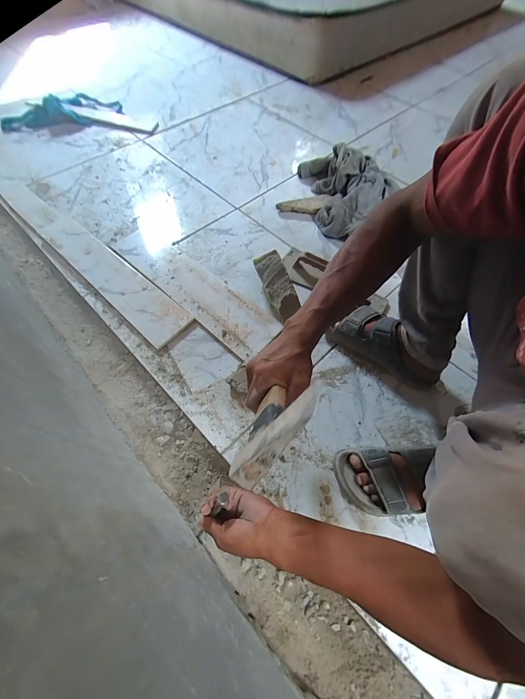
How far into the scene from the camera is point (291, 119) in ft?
3.764

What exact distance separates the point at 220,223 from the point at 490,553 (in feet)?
2.782

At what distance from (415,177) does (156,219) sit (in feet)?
3.143

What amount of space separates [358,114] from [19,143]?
49.28 inches

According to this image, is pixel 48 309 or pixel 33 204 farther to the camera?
pixel 33 204

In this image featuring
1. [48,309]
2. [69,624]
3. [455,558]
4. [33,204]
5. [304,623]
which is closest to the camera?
[69,624]

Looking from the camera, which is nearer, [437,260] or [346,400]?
[437,260]

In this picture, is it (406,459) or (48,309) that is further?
(48,309)

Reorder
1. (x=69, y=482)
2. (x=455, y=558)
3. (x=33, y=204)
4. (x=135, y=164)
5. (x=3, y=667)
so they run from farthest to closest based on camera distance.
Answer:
(x=135, y=164) > (x=33, y=204) > (x=69, y=482) > (x=455, y=558) > (x=3, y=667)

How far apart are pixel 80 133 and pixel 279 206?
28.15 inches

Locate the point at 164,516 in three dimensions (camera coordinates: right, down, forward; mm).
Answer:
(-129, 219, 348)

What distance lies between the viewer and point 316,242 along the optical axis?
31.40 inches

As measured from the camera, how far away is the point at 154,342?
1.950 ft

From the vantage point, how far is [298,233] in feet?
2.649

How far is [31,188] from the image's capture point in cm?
79.6

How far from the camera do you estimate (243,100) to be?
1.198 m

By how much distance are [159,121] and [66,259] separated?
678 millimetres

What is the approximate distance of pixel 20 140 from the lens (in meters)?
0.891

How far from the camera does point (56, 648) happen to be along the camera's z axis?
0.340 ft

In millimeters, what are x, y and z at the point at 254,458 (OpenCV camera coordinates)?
(-7, 86, 213)

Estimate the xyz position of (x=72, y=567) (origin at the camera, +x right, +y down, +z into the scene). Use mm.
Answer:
(-104, 119, 142)

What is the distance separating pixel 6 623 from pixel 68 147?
1208 mm

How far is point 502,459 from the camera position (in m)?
0.165
